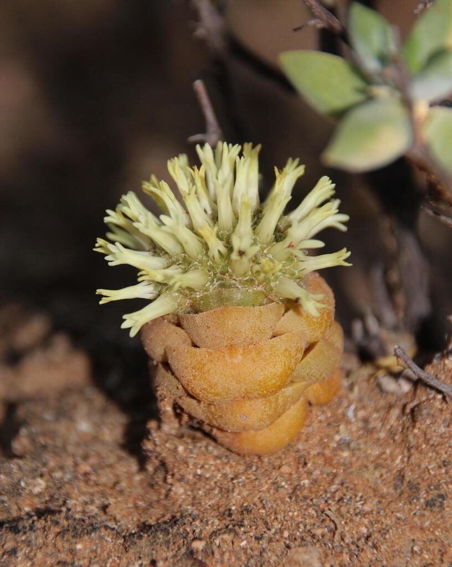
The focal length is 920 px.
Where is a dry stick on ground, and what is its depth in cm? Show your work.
Location: (209, 117)
Edge pixels: (199, 78), (212, 147)
Size in the image = √((212 − 199)² + (147 − 78)²) = 70 px
Real size ≈ 1.2 cm
Distance = focal length × real size ÷ size in the image = 920 × 1.2 ÷ 70 = 15.8 cm
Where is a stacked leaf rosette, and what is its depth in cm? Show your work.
Location: (234, 297)
Edge pixels: (198, 147), (270, 450)
Size in the image = √((270 − 198)² + (450 − 147)²) = 311 px
Real size ≈ 4.7 cm
Distance = focal length × real size ÷ size in the image = 920 × 4.7 ÷ 311 = 13.9 cm
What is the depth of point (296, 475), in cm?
14.6
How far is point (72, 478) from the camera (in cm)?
15.6
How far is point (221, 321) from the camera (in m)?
0.133
